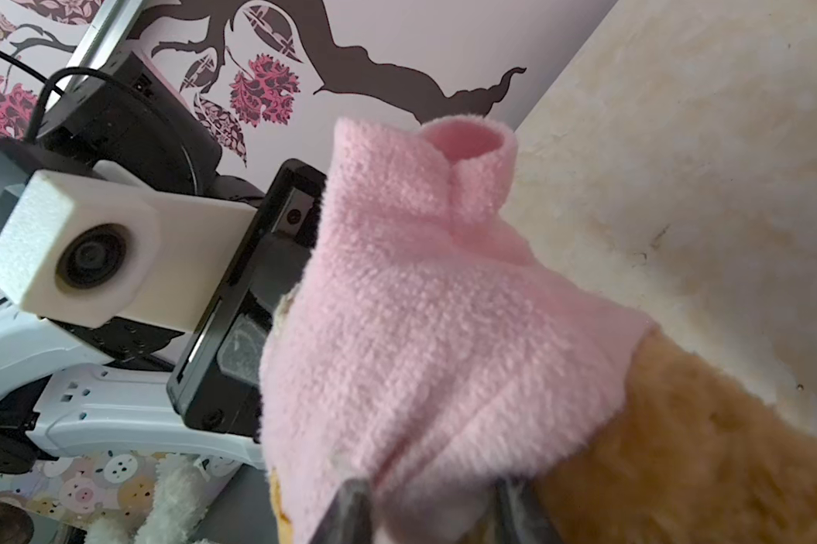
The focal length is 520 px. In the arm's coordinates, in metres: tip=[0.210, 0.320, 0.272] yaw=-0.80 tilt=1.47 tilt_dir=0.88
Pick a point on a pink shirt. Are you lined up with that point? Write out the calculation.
Pink shirt: pixel (432, 325)
Where the gripper would land if it went straight down: below the image
Gap right in the image ≈ 0.016 m
Gap up in the image ≈ 0.021 m
Image right, in the arm's axes = (cos(yaw), sin(yaw)) = (cos(-0.80), sin(-0.80)) = (0.697, -0.717)
Image up, in the arm's axes = (-sin(yaw), cos(yaw)) = (0.717, 0.697)
Move = gap right × image right + gap up × image up = 0.016 × (0.697, -0.717) + 0.021 × (0.717, 0.697) = (0.026, 0.003) m
New position = tip + move = (0.210, 0.320) + (0.026, 0.003) = (0.236, 0.323) m
Length of the move = √(0.026² + 0.003²) = 0.026 m
Lined up (within 0.02 m)? 0.026 ≥ 0.02, so no
